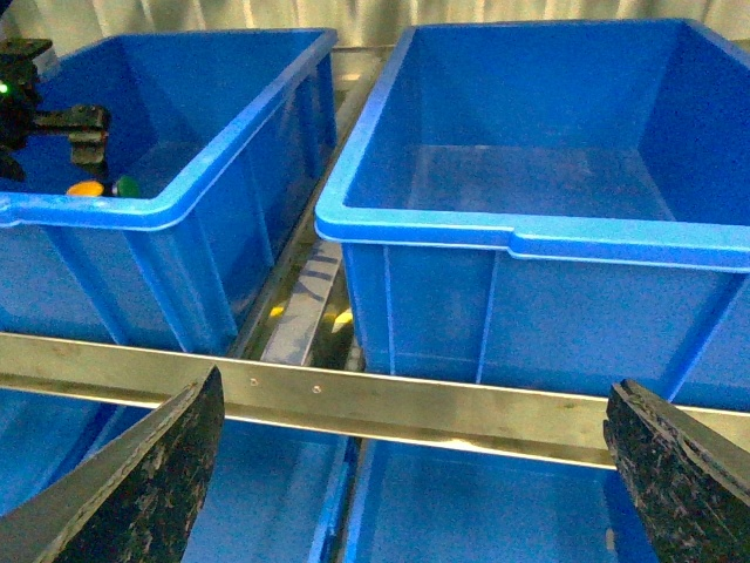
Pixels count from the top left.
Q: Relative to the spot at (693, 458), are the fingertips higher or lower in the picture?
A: Higher.
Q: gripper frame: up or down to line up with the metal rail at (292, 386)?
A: Down.
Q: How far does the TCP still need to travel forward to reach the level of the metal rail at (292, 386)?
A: Approximately 20.9 centimeters.
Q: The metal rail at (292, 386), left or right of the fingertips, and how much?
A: Left: 7.5 centimeters.
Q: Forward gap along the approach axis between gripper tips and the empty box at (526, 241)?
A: Approximately 15.2 centimeters.
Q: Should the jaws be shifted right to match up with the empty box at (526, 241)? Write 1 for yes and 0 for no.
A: 1
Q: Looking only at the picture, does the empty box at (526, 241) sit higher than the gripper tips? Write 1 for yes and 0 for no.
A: 1.
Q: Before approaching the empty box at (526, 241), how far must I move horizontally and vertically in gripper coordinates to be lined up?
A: Right: 7.3 centimeters; down: 3.3 centimeters.
